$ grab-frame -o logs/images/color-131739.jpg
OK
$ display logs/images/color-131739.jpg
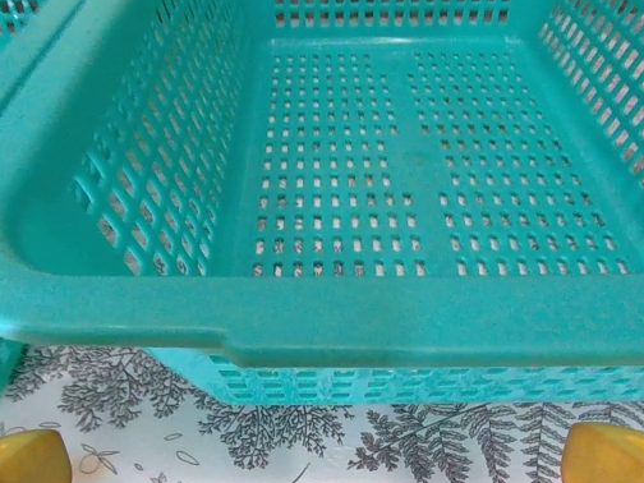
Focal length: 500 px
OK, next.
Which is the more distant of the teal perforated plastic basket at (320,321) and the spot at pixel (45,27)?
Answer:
spot at pixel (45,27)
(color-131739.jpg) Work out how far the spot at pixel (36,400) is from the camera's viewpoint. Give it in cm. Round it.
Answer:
18
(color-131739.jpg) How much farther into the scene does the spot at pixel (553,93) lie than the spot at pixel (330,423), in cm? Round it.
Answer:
14
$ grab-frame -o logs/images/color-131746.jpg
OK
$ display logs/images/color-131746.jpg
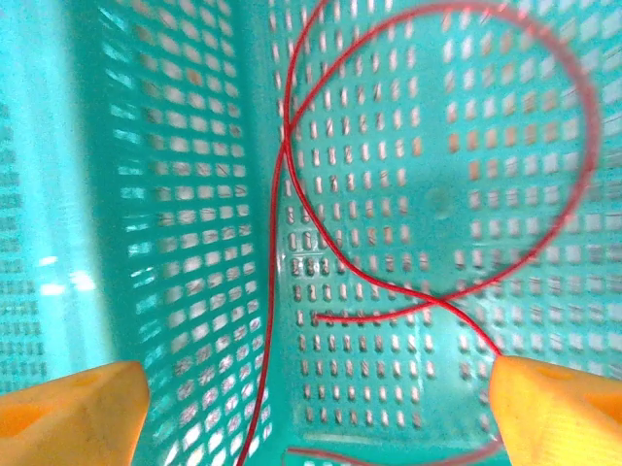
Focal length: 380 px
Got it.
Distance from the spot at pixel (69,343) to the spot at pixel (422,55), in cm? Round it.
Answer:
20
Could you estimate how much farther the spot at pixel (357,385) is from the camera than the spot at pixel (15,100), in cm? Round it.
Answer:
9
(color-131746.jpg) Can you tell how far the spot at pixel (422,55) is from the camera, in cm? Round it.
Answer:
19
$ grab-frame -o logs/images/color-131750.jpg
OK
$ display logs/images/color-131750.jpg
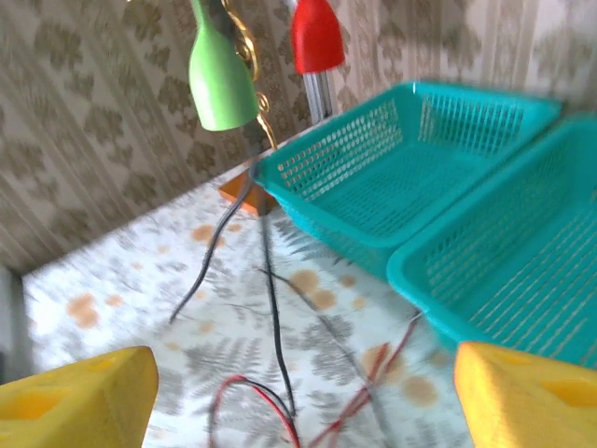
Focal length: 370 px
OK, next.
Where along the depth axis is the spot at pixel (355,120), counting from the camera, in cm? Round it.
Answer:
59
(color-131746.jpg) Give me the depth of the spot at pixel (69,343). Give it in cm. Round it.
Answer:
13
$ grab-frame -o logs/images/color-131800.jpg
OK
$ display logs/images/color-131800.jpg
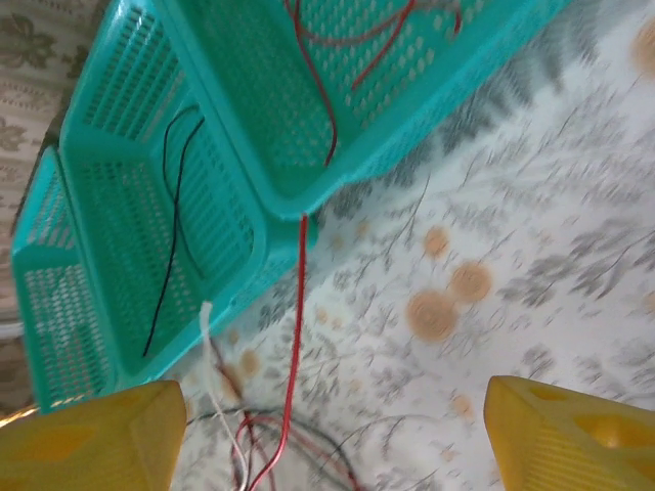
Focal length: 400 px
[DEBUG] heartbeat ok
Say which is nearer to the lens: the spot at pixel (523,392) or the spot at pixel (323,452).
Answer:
spot at pixel (523,392)
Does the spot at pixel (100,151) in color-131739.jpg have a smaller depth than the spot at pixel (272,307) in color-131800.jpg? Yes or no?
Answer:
yes
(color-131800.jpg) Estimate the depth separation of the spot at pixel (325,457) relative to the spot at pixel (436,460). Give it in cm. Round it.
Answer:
7
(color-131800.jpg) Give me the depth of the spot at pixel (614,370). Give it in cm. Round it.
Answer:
23
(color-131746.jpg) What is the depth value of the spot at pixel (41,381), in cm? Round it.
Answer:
27
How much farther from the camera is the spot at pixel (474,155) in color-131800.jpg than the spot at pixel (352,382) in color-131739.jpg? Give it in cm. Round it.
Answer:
14
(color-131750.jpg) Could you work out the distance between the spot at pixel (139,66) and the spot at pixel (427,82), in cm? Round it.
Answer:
50
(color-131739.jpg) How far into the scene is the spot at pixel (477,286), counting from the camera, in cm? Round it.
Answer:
8
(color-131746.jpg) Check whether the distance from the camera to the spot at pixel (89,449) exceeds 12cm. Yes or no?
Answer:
no
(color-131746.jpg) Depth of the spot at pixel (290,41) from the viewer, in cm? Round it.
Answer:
21
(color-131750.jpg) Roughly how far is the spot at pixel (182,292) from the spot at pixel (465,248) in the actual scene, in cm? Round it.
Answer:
36
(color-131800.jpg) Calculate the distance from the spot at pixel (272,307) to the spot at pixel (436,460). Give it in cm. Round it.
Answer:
20
